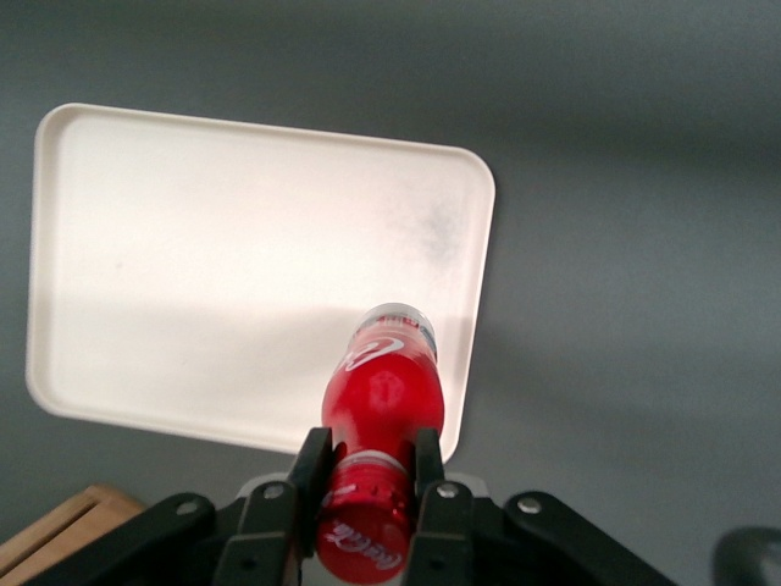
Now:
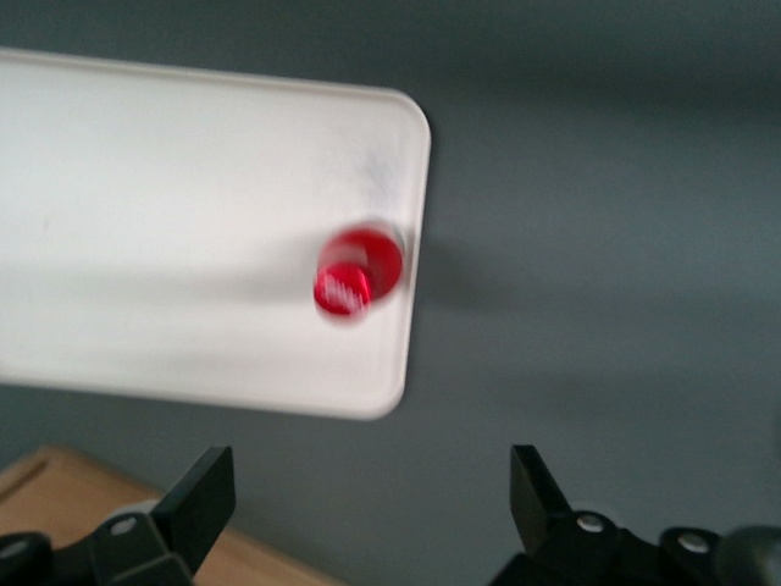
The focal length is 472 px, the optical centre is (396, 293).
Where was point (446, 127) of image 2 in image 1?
[510, 182]
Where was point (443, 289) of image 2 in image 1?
[502, 343]
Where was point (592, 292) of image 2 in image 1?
[658, 351]
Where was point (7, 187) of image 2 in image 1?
[88, 230]
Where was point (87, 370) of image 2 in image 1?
[142, 409]
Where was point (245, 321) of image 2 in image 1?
[301, 368]
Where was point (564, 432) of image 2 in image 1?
[627, 500]
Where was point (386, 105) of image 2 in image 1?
[451, 160]
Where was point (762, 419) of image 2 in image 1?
out of view
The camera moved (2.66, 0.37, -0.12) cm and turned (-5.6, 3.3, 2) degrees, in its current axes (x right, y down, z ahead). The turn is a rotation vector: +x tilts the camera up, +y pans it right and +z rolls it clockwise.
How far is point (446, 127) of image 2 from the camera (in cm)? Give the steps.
In image 1: (510, 182)
Lens distortion: small
Corrected for the turn = (510, 182) rotated by (5.6, -3.3, -2) degrees = (480, 130)
Disparity in x = 480 - 446 = 34 px
Pixels from centre = 480 - 396 = 84 px
Depth = (focal length * move right - pixels from centre * move ahead) / disparity = (472 * 2.66 - 84 * (-0.12)) / 34 = (1255.52 - (-10.08)) / 34 = 1265.6 / 34 = 37.2 cm
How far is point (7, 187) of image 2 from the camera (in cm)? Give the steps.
In image 1: (88, 230)
Lens distortion: small
Corrected for the turn = (88, 230) rotated by (5.6, -3.3, -2) degrees = (39, 191)
Disparity in x = 39 - 7 = 32 px
Pixels from centre = 39 - 396 = -357 px
Depth = (focal length * move right - pixels from centre * move ahead) / disparity = (472 * 2.66 - (-357) * (-0.12)) / 32 = (1255.52 - 42.84) / 32 = 1212.68 / 32 = 37.9 cm
